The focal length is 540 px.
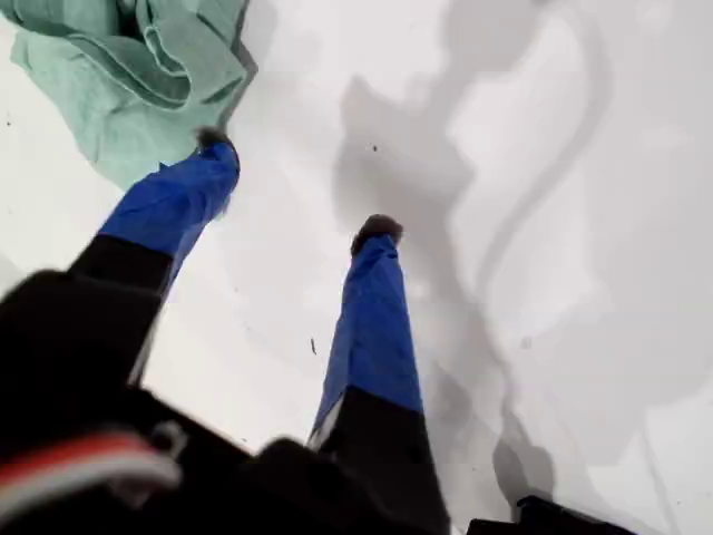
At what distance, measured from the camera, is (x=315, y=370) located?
1.179 feet

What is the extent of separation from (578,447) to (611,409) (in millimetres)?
37

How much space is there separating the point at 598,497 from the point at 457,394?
0.300 feet

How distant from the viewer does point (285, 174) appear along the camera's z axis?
328 millimetres

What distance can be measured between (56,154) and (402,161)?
26.1 centimetres

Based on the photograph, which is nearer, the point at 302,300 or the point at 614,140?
the point at 614,140

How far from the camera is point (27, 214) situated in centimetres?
41.4

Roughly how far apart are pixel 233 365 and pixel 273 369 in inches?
1.21

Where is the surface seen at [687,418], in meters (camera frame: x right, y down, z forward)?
(0.159, 0.071, 0.261)

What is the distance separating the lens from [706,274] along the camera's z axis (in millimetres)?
249

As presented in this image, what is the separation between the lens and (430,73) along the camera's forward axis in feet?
0.87

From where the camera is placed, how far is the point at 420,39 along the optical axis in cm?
25.9

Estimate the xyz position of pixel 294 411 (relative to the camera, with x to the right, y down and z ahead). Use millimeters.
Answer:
(-39, 97, 370)

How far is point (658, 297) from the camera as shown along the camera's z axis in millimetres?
258

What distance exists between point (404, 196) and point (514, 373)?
0.12 metres

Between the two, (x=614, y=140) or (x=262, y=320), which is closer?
(x=614, y=140)

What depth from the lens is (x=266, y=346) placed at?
1.209ft

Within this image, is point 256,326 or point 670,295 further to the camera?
point 256,326

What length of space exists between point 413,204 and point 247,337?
0.15 meters

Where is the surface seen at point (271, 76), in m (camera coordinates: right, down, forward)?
(-0.044, -0.103, 0.296)

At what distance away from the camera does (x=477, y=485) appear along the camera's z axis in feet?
1.10
